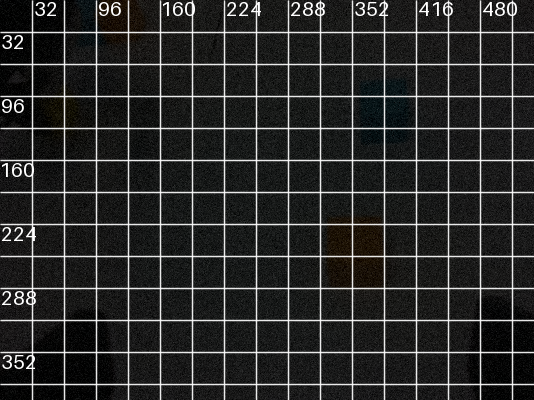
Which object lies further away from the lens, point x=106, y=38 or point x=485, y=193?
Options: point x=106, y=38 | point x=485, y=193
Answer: point x=106, y=38
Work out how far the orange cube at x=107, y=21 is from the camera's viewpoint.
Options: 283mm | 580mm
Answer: 580mm
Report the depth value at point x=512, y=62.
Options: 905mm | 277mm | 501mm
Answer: 501mm
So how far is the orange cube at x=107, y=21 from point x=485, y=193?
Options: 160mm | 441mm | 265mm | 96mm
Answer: 441mm
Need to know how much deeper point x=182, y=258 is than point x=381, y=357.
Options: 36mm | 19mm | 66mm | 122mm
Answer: 66mm
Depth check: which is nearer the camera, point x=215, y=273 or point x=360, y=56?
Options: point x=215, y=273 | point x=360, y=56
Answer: point x=215, y=273
